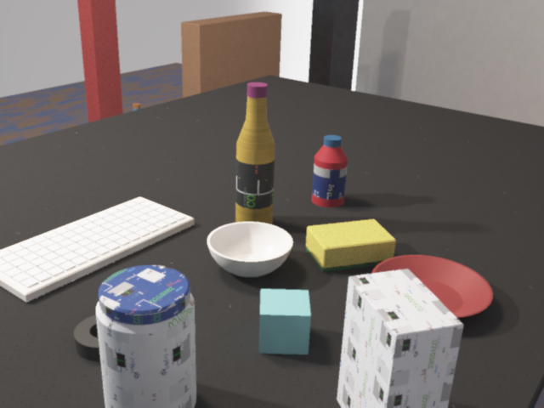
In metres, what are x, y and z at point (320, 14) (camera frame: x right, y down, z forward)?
(0.293, -1.137, 3.666)

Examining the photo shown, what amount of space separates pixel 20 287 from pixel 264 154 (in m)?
0.39

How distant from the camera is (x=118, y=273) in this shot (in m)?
0.58

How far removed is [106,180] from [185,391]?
0.66 m

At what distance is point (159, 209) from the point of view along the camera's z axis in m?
1.01

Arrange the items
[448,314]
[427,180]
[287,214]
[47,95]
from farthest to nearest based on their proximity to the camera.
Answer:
[47,95] > [427,180] > [287,214] > [448,314]

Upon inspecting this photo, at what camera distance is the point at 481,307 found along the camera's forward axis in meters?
0.76

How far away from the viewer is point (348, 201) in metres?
1.10

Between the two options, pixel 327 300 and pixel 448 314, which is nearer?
pixel 448 314

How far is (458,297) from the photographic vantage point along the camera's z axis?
32.13 inches

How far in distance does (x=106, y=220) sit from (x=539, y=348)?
2.105 ft

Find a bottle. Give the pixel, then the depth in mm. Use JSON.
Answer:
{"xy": [330, 173], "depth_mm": 1053}

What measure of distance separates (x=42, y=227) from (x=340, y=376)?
57.6cm

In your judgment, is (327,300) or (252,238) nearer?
(327,300)

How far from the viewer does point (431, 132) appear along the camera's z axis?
1.52 m

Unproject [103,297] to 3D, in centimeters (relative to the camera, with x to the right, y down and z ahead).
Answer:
(-15.0, 8.3, 54.4)

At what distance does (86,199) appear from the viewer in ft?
3.53

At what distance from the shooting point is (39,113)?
4.78 metres
